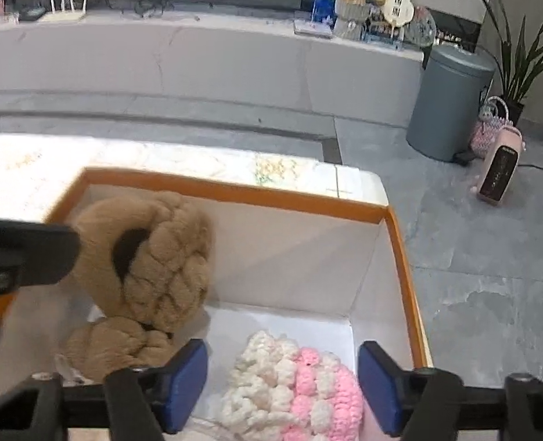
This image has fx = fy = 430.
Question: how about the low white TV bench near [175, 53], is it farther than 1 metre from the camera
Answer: Yes

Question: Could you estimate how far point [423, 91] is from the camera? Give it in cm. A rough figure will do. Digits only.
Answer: 144

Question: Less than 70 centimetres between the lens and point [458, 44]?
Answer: No

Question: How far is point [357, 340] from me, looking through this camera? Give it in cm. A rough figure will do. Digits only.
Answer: 31

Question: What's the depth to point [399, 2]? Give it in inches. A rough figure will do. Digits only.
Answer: 60

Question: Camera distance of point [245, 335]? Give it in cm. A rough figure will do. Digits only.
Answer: 31

